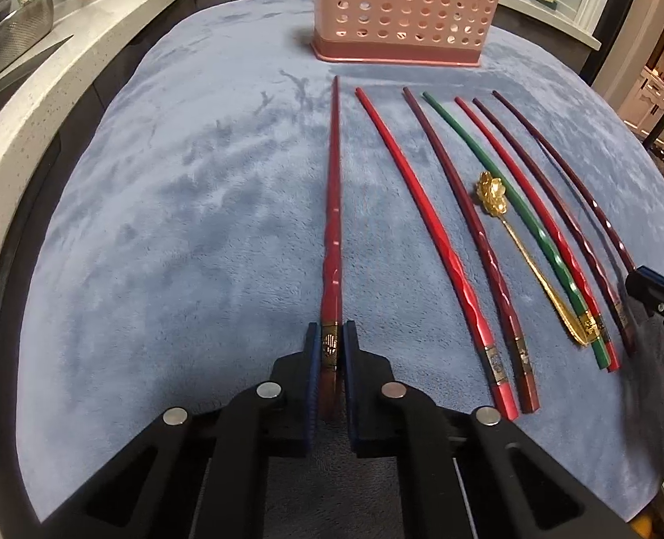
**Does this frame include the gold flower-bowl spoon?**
yes

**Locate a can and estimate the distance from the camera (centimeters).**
I can't find the can in this picture.

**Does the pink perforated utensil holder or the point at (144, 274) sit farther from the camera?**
the pink perforated utensil holder

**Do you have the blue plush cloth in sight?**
yes

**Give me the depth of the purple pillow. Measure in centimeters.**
I'd need a view that shows the purple pillow, and this one doesn't.

